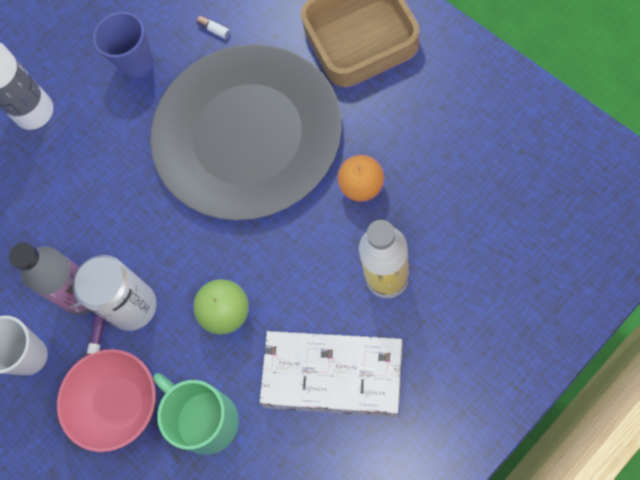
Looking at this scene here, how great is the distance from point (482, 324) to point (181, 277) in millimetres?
392

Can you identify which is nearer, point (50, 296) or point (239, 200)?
point (50, 296)

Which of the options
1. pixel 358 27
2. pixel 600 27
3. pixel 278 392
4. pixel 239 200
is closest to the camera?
pixel 278 392

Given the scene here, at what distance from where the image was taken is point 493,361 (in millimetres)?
1013

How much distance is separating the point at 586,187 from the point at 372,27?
37.2cm

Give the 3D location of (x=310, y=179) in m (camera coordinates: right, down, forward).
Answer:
(-0.013, -0.080, 1.103)

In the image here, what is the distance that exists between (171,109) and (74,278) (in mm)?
302

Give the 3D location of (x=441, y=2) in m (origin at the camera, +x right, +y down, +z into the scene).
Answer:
(0.172, -0.337, 1.185)

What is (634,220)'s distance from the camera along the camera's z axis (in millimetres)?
1049

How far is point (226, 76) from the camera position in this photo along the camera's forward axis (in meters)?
1.18

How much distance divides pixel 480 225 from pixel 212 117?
398 millimetres

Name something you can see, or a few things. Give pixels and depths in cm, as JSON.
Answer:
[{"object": "box", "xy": [332, 374], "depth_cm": 99.0}, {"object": "bowl", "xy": [106, 400], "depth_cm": 105.0}]

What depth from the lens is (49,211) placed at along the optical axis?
1151mm

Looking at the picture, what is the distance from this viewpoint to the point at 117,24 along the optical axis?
45.98 inches

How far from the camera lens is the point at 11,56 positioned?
3.564 ft

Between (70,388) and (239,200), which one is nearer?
(70,388)

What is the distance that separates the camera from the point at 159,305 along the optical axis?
108.7 cm

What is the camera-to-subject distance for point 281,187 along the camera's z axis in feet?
3.64
